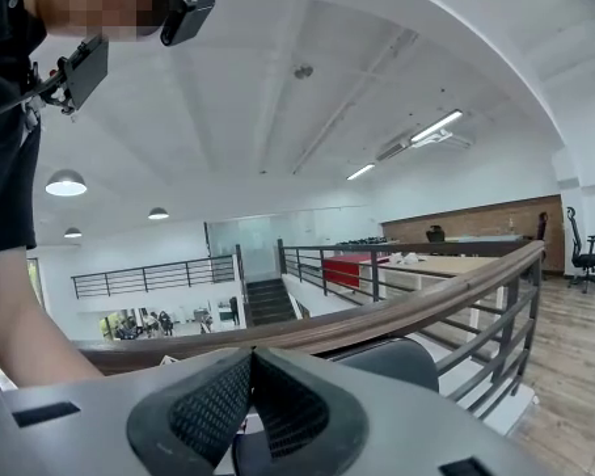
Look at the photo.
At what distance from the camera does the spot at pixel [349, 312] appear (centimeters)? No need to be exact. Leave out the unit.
37
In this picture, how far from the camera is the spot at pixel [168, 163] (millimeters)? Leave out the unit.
3982
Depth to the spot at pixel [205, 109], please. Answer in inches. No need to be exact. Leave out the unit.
109
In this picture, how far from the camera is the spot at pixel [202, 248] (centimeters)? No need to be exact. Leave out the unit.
567
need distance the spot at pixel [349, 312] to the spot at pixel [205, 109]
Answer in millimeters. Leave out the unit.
3681
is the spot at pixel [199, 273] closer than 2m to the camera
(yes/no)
No
